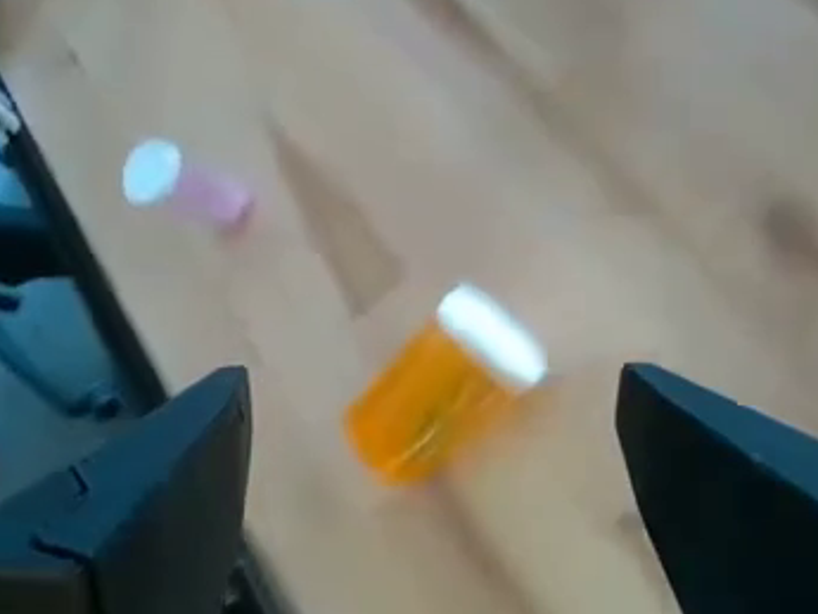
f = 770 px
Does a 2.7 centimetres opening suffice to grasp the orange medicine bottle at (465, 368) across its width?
No
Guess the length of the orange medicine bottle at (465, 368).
7.8 centimetres
